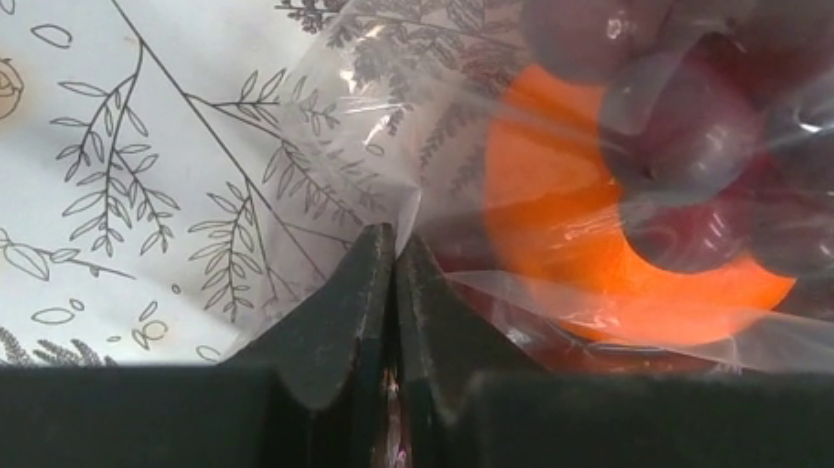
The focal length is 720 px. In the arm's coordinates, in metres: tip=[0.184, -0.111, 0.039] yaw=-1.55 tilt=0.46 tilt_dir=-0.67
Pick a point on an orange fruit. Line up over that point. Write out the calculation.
Orange fruit: at (615, 245)
Going straight down, the gripper lands at: (360, 181)
Error right in the image ≈ 0.037 m
Error up in the image ≈ 0.008 m, after correcting for the viewing angle (in raw pixels, the point is below the landing spot)
Image right, in the arm's axes = (cos(yaw), sin(yaw)) = (cos(-1.55), sin(-1.55)) = (0.021, -1.000)
Image up, in the arm's axes = (-sin(yaw), cos(yaw)) = (1.000, 0.021)
Move = error right * image right + error up * image up = 0.037 * (0.021, -1.000) + 0.008 * (1.000, 0.021) = (0.009, -0.037) m
New position = tip + move = (0.184, -0.111) + (0.009, -0.037) = (0.193, -0.148) m
Distance to move = sqrt(0.009^2 + (-0.037)^2) = 0.038 m
Already lined up (within 0.02 m)? 0.038 >= 0.02, so no
